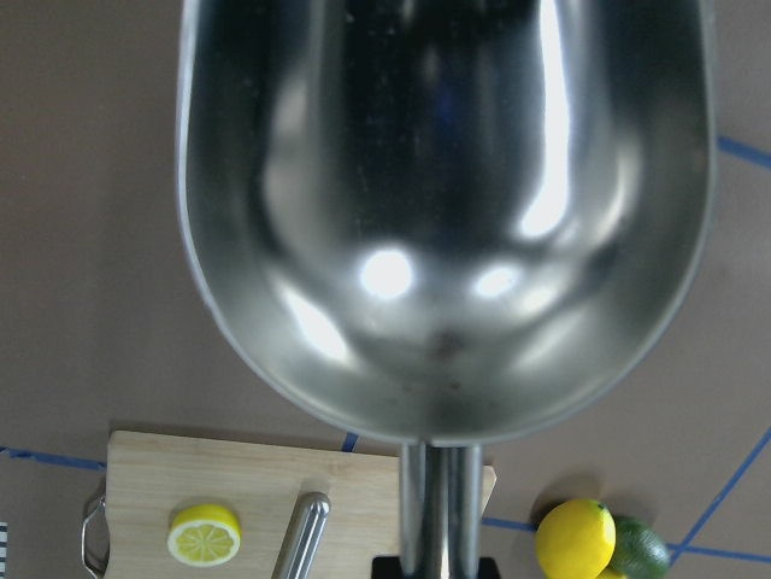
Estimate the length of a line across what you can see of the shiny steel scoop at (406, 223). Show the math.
Real span ≈ 11.7 cm
Edge pixels: (182, 223), (706, 223)
Span in the image = 706 - 182 = 524 px
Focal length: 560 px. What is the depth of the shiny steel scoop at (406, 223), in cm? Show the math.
Depth = focal length * real span / span in the image = 560 * 11.7 / 524 = 12.5 cm
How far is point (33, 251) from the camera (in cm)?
37.3
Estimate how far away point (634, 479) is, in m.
0.549
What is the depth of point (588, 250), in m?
0.125
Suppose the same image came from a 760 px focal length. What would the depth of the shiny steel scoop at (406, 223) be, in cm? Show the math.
Depth = focal length * real span / span in the image = 760 * 11.7 / 524 = 17.0 cm
